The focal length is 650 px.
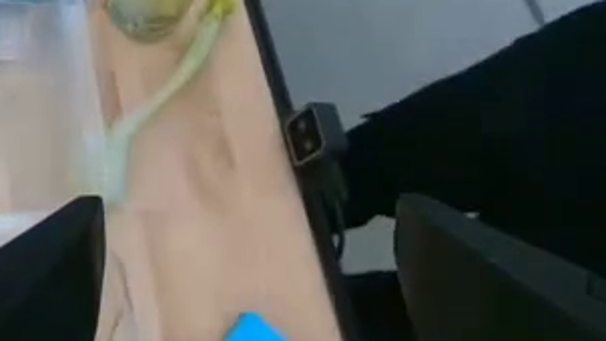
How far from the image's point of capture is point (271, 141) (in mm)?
597

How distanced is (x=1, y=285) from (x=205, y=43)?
1.790 feet

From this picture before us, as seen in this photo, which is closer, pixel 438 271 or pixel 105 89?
pixel 438 271

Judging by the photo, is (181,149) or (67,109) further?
(181,149)

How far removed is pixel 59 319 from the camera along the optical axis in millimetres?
79

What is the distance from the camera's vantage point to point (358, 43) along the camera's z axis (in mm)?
2004

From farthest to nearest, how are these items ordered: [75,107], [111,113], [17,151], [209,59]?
[209,59]
[111,113]
[17,151]
[75,107]

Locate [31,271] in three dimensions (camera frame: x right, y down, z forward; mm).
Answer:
(-32, 12, 73)

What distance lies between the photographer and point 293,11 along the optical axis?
1.923 m

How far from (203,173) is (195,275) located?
0.089 metres

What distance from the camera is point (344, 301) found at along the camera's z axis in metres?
0.565

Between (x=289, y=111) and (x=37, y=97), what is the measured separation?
238 mm

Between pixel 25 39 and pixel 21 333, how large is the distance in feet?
1.631

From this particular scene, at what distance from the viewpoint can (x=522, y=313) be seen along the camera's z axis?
7.9cm

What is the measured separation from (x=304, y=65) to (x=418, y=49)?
47.4 centimetres

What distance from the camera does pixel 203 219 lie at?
52.7 centimetres

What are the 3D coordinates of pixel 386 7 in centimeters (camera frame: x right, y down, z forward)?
(26.3, -53.6, 215.4)

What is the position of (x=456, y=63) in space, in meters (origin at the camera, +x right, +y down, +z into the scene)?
(0.490, -0.355, 2.209)

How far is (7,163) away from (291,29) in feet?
4.916

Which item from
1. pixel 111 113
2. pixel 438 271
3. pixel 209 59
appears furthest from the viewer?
pixel 209 59

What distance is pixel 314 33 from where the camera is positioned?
1.923 m

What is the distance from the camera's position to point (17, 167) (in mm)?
460

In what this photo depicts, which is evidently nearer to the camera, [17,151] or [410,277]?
[410,277]
